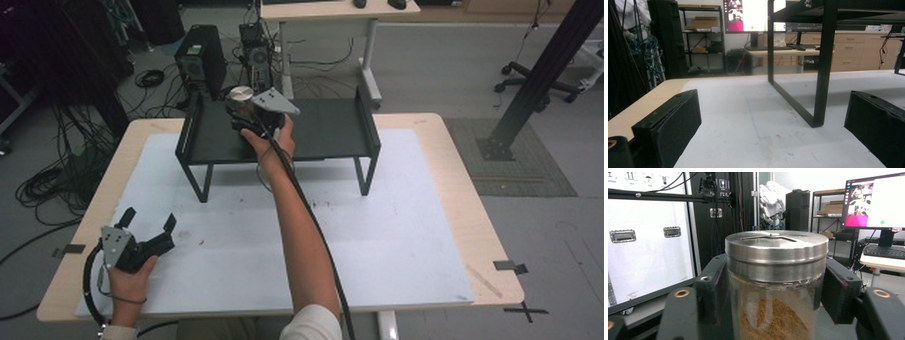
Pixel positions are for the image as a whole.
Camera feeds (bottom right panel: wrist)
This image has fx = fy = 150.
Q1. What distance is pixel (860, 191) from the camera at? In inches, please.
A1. 43.2 inches.

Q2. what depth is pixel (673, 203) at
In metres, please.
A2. 1.523 metres.

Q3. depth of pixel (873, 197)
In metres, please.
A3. 1.053 metres.

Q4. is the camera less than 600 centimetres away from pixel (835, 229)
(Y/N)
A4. Y.

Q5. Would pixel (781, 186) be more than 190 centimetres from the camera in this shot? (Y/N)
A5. Y.

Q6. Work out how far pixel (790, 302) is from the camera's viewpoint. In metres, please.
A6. 0.066 metres.

